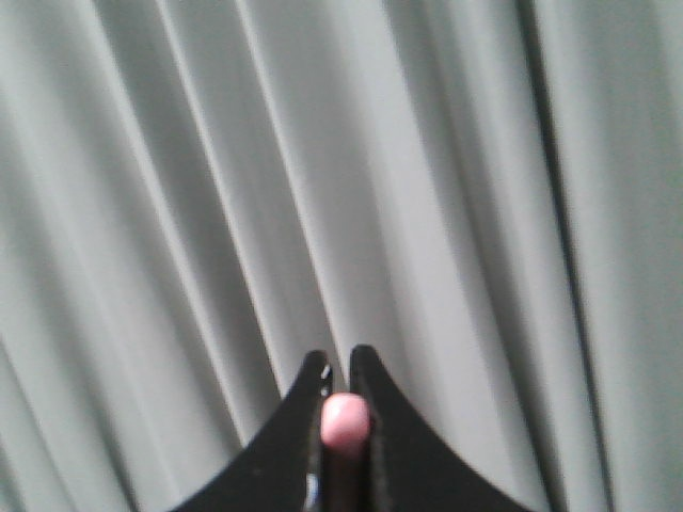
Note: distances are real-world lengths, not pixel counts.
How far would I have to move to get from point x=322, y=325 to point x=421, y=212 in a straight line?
Going straight from point x=322, y=325 to point x=421, y=212 covers 186 mm.
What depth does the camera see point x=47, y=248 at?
The z-distance from the camera to point x=47, y=248 is 713 mm.
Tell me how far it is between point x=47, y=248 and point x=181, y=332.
From point x=47, y=248 to point x=181, y=332 it is 226 mm.
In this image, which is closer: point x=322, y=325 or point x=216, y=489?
Of point x=322, y=325 and point x=216, y=489, nearest the camera position is point x=216, y=489.
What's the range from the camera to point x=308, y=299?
In camera coordinates, point x=308, y=299 has a depth of 617 mm.
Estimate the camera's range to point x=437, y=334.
Point x=437, y=334 lies at roughly 552 mm from the camera.
